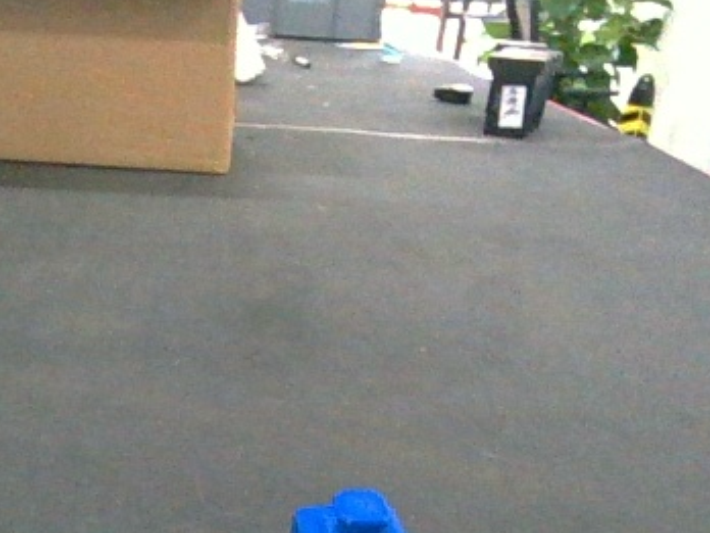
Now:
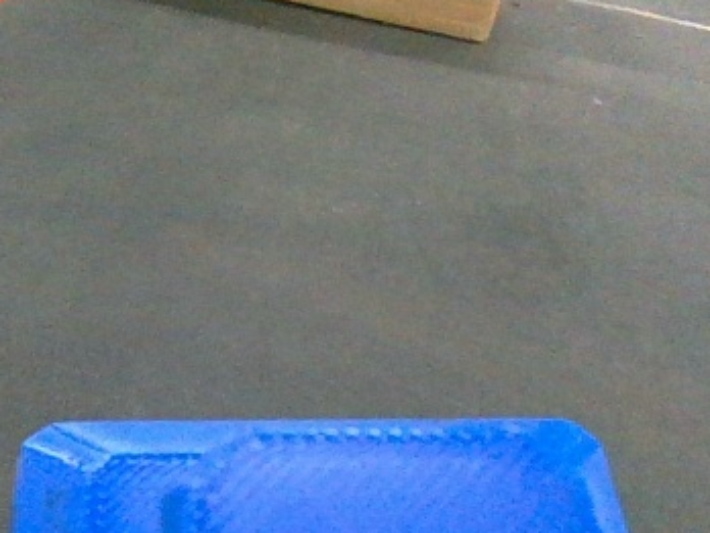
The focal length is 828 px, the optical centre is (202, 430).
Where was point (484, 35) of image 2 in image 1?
[225, 168]
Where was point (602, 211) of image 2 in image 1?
[329, 291]
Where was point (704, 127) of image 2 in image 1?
[404, 214]
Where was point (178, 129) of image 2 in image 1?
out of view
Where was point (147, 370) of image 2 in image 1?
out of view
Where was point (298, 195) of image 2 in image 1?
[86, 319]
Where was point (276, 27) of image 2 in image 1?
[51, 186]
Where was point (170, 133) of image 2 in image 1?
out of view
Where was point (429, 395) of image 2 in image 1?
[205, 449]
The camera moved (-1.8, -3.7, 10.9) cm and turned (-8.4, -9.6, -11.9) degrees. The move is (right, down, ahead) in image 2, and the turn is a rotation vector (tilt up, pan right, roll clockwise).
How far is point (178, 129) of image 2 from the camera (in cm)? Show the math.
Match in image 1: out of view, so can't triangulate
Estimated depth ≈ 64.4 cm
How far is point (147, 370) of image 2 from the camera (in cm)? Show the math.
Match in image 1: out of view, so can't triangulate
Estimated depth ≈ 40.0 cm
